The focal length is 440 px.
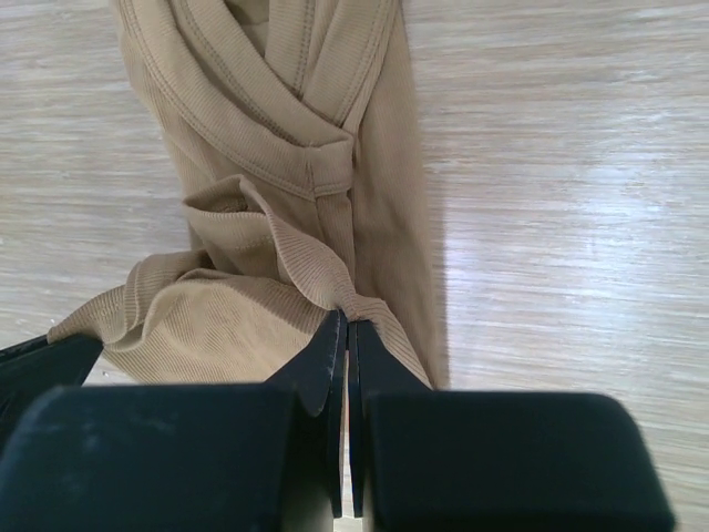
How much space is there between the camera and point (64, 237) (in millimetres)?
310

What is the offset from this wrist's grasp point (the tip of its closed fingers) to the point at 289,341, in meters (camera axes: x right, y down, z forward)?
(-0.025, 0.014, 0.033)

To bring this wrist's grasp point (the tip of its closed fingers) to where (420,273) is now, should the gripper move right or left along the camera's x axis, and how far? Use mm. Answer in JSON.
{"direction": "right", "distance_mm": 37}

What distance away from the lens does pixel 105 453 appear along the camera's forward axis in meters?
0.032

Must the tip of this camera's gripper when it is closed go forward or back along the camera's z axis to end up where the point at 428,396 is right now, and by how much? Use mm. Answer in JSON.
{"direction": "back", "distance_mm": 115}

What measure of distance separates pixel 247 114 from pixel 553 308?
0.191 m

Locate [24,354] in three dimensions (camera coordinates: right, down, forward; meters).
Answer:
(-0.138, 0.037, 0.179)

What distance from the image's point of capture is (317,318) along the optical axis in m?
0.166

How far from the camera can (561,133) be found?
19.9 centimetres

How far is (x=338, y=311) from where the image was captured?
0.136 metres

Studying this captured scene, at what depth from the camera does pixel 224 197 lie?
0.711ft

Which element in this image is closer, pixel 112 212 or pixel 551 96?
pixel 551 96

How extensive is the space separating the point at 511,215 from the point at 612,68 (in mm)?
76

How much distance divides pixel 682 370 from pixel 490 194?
13.8cm

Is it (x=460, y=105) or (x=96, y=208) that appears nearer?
(x=460, y=105)

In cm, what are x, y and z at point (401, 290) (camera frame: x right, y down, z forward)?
(2.5, 1.4, 23.8)

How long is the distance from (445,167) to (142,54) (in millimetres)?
165

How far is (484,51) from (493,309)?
0.430ft

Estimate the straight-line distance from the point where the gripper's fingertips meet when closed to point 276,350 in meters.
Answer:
0.061

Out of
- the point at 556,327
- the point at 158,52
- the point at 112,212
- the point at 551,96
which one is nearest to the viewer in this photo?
the point at 551,96

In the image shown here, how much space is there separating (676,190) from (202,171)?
23.6 centimetres

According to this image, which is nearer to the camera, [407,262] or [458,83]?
[458,83]

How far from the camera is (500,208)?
0.219 metres

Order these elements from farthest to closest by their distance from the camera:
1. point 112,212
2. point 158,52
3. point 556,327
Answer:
1. point 112,212
2. point 556,327
3. point 158,52

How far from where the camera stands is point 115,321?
19.7 centimetres

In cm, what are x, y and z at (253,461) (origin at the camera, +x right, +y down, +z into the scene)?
(-0.8, 1.5, 3.2)

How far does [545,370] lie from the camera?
0.807ft
